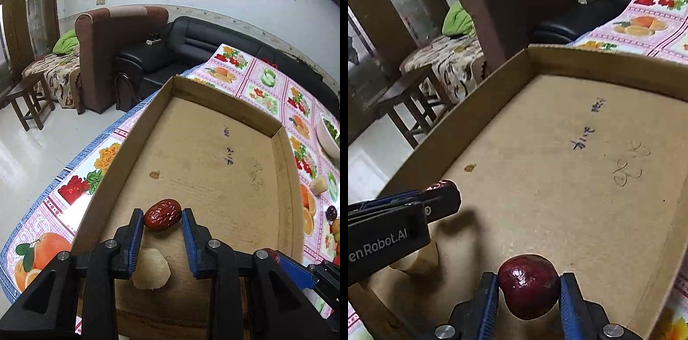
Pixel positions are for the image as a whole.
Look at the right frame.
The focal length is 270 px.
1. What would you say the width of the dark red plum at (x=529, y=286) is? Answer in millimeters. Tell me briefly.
I'd estimate 26 mm.
